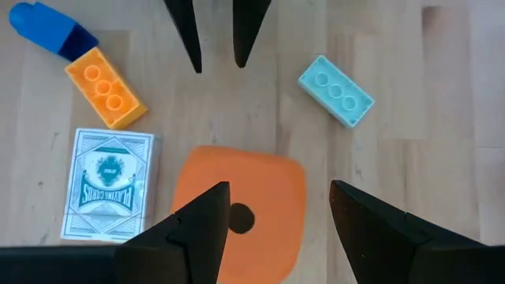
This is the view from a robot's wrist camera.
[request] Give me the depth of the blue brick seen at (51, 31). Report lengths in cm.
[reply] ~20.4 cm
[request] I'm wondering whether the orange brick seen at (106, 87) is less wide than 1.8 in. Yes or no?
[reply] yes
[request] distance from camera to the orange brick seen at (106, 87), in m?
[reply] ~0.216 m
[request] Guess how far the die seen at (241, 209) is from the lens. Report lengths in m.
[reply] ~0.147 m
